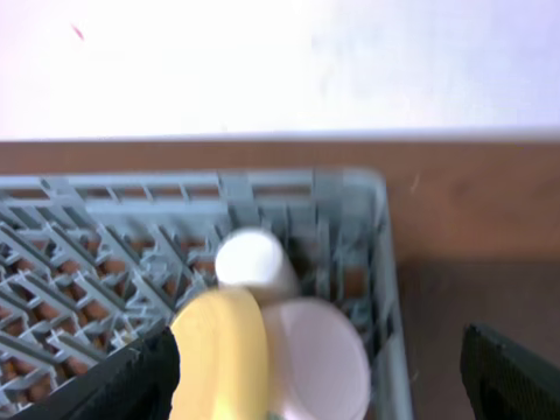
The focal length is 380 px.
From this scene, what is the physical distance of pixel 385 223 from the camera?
0.342 meters

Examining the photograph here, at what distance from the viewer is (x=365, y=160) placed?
20.91 inches

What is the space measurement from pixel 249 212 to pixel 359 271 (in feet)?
0.458

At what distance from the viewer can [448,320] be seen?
375mm

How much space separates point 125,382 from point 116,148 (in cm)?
57.2

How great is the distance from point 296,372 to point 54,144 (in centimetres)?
54.8

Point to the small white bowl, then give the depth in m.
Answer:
(317, 356), 0.279 m

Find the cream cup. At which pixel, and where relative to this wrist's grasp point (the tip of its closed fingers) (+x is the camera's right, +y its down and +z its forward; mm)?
(253, 259), offset (-29, 7, 222)

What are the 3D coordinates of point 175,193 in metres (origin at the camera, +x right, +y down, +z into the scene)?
(-0.117, -0.019, 0.443)

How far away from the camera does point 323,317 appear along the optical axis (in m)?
0.301

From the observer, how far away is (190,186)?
15.73 inches

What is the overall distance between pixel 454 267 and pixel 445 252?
0.022m

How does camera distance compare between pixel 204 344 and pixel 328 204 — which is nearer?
pixel 204 344

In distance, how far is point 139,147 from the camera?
591 millimetres

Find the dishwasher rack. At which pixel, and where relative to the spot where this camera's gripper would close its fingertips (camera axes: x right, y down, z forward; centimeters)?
(288, 184), offset (0.2, -5.9, 29.0)

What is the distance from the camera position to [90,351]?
37.4cm

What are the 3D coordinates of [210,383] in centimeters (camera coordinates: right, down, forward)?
(-4.0, 10.0, 22.2)

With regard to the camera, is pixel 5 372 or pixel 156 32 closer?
pixel 5 372

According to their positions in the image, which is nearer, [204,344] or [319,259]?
[204,344]

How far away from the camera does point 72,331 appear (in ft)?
1.332
